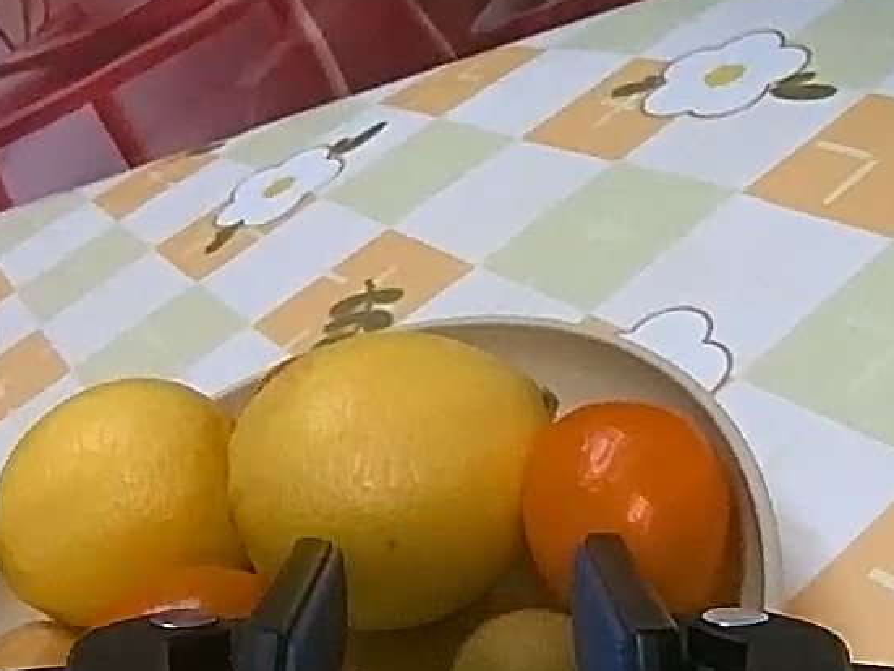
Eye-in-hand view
Planning a pinch grasp: is the lemon at (389, 446) narrower than the 100 millimetres finger gap? (yes/no) yes
depth from camera for the fruit bowl at (604, 365)
Use millimeters. A rough figure will do. Spell it out. two hundred forty-two millimetres
At what distance from the camera does the lemon at (389, 446) appear? Use millimeters. A rough figure will do. Spell it out. two hundred four millimetres
